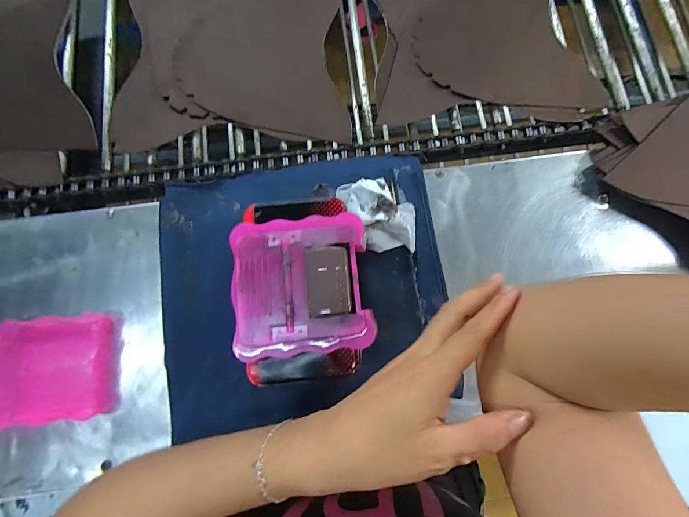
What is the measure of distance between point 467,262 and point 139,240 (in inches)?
15.06

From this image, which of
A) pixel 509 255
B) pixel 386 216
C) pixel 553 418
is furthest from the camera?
pixel 509 255

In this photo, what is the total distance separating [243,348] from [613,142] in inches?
18.65

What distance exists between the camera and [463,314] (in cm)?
22.7

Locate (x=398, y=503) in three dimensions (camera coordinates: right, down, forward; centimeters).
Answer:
(3.5, 15.3, 22.7)

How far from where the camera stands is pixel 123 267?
41.7 cm

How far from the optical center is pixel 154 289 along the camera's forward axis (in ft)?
1.34

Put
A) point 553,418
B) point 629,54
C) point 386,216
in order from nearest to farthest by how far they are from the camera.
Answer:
point 553,418, point 386,216, point 629,54

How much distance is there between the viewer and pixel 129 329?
0.41 meters

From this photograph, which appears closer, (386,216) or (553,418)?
(553,418)

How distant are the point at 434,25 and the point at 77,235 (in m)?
0.53

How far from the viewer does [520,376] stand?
0.21m

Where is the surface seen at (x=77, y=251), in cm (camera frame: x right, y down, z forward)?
(-30.7, -1.0, 43.2)

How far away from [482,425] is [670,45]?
1.973 feet

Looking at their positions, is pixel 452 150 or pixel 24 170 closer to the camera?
pixel 452 150

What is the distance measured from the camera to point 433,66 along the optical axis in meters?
0.45

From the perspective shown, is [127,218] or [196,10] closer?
[127,218]

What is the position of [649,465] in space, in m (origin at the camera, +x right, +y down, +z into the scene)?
(0.149, 0.101, 0.166)

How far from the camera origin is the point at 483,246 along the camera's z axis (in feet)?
1.33

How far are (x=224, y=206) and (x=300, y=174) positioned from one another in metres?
0.10

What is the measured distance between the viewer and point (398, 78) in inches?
18.05

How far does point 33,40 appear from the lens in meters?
0.56

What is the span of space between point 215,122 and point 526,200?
0.41 metres
